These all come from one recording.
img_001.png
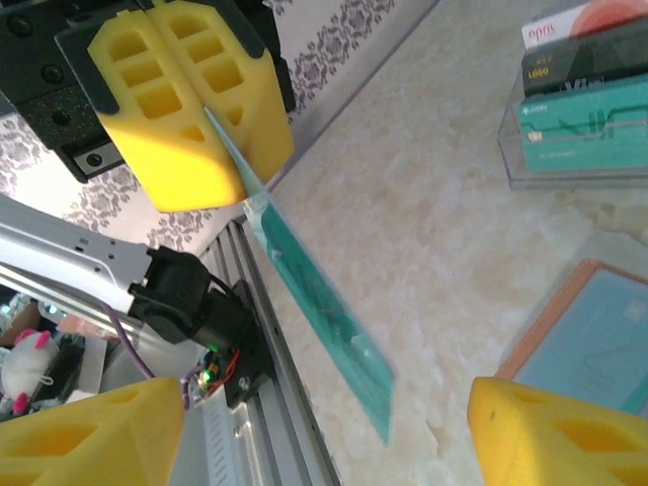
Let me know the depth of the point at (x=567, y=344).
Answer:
About 0.238 meters from the camera.
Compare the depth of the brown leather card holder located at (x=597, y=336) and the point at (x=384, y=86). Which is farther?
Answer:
It would be the point at (x=384, y=86).
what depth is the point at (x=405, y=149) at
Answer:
Its depth is about 0.490 meters.
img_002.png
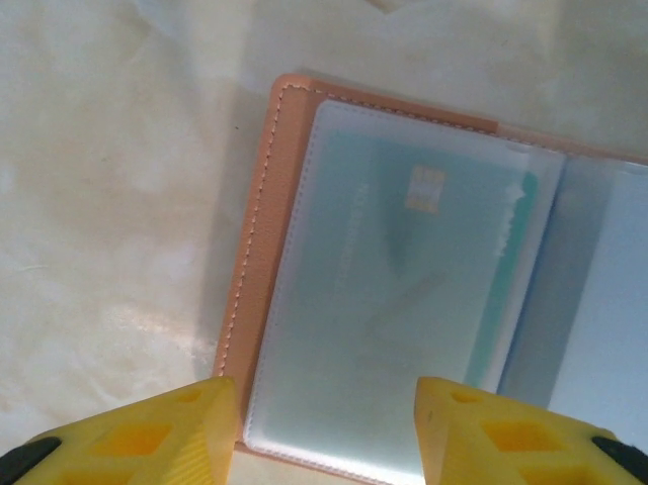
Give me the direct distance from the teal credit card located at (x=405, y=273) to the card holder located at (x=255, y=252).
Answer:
Best guess: 0.040 meters.
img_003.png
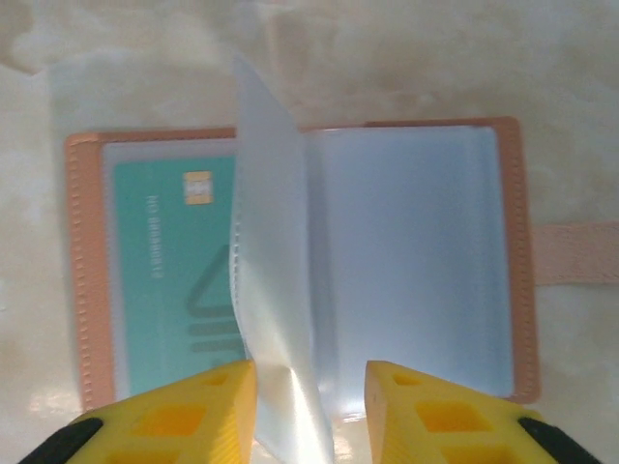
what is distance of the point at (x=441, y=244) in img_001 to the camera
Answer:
It's roughly 0.365 meters from the lens.
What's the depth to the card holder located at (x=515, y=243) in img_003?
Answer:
Its depth is about 0.138 meters.
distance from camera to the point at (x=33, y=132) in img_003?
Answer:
Around 0.131 meters.
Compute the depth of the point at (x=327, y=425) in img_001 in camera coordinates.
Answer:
Depth: 0.340 meters.
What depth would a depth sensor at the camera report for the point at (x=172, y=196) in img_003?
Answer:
The depth is 0.126 meters.
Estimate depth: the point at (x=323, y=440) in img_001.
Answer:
The depth is 0.338 meters.
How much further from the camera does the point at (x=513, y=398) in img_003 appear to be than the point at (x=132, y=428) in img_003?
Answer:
Something like 0.077 meters.
